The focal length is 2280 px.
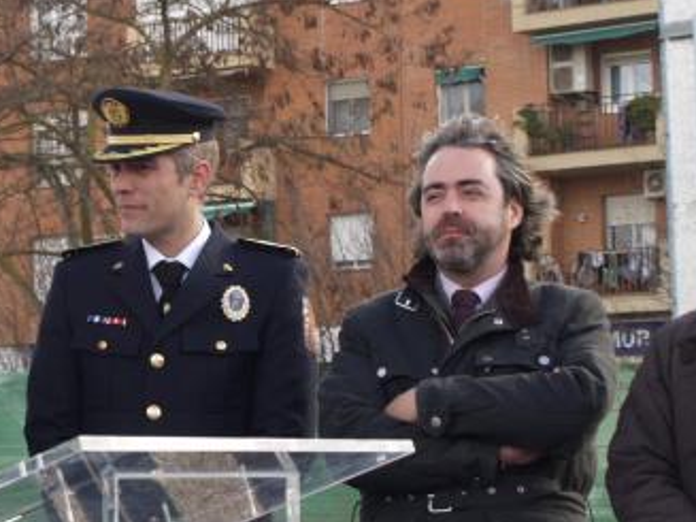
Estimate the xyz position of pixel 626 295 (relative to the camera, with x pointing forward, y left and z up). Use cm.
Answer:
(4347, -524, -64)

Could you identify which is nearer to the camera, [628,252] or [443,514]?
[443,514]

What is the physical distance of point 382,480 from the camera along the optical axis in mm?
5522

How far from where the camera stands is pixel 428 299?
19.0 ft

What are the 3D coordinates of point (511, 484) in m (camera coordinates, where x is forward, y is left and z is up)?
(5.51, -0.39, -0.54)

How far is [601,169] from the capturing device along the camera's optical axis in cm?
4440

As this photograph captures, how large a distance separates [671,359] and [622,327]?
37.3m

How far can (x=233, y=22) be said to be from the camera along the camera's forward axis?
24989 mm

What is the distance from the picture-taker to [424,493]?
5.53 metres

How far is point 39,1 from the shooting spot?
2422 cm

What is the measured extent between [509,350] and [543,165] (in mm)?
38607

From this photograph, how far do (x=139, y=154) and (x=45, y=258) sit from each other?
904 inches

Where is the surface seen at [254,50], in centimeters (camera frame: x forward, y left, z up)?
(2465, 101, 228)

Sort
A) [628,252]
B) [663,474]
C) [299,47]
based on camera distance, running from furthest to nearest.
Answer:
[628,252], [299,47], [663,474]

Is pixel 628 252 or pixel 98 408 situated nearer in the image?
pixel 98 408

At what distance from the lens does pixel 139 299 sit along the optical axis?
5.73 meters

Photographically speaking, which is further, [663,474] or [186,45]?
[186,45]

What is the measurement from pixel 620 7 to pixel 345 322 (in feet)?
127

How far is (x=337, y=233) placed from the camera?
35510mm

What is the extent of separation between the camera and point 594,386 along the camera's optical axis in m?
5.53

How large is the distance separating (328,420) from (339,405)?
0.05 m

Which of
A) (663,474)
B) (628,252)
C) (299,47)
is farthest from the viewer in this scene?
(628,252)

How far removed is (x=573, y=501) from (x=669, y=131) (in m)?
7.66
